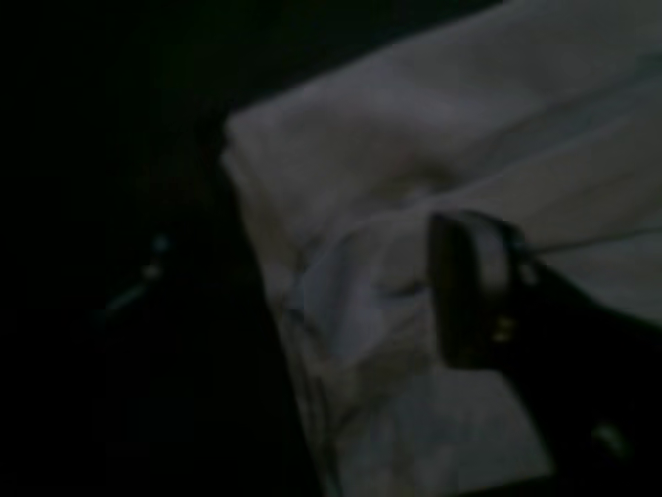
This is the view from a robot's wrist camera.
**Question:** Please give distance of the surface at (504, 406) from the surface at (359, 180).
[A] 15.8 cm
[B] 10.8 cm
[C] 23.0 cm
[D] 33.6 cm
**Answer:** [B] 10.8 cm

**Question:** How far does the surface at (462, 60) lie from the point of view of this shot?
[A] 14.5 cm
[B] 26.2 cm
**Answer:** [A] 14.5 cm

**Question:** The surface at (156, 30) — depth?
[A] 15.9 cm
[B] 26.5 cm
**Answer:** [A] 15.9 cm

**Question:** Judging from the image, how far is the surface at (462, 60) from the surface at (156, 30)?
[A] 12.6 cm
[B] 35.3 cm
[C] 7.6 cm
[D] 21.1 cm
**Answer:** [A] 12.6 cm

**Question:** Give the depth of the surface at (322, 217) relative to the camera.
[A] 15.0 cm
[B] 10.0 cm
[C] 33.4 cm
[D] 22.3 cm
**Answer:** [A] 15.0 cm

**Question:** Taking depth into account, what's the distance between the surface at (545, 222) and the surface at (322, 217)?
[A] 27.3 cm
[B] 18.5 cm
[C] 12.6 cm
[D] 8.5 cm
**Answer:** [D] 8.5 cm

